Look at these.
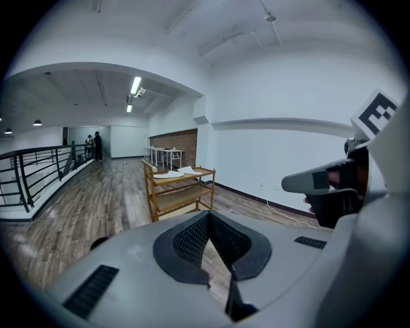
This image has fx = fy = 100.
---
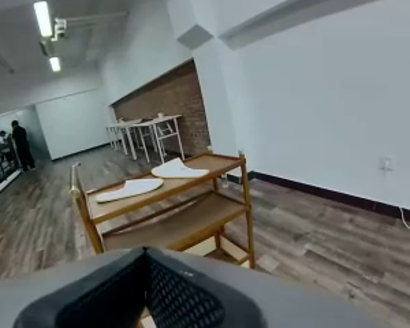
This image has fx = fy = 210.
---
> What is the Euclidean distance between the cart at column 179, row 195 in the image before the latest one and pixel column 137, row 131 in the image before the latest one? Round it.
Around 6.2 metres, point to point.
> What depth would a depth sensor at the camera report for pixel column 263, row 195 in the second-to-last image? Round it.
1.6 metres from the camera.
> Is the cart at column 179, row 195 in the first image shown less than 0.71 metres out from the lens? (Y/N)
N
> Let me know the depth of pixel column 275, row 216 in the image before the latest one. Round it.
1.2 metres, roughly.
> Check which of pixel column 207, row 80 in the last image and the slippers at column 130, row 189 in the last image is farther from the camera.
It would be pixel column 207, row 80 in the last image.
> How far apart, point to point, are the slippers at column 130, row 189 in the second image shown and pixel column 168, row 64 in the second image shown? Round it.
Best guess: 2.4 metres.
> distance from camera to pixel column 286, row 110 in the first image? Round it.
Maybe 1.1 metres.
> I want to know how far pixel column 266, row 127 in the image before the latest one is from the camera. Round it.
1.5 metres, roughly.
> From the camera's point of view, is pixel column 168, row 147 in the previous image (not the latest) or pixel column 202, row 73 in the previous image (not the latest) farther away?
It would be pixel column 168, row 147 in the previous image (not the latest).
